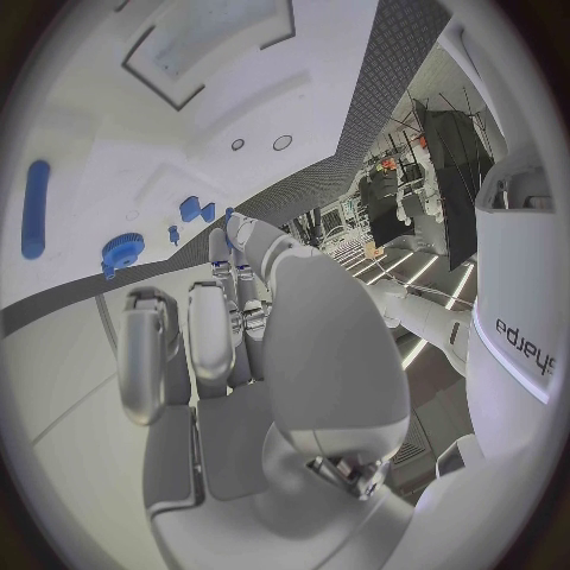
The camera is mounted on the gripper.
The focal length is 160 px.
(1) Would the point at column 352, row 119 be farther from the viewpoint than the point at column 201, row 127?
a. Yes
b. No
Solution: a. Yes
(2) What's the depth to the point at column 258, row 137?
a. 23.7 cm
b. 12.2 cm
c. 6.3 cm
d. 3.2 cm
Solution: b. 12.2 cm
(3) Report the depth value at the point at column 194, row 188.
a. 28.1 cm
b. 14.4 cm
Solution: b. 14.4 cm
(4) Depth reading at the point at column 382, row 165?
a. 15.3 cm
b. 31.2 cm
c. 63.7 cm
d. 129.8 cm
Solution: d. 129.8 cm
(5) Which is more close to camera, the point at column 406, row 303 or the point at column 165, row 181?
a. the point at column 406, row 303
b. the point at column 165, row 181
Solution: b. the point at column 165, row 181
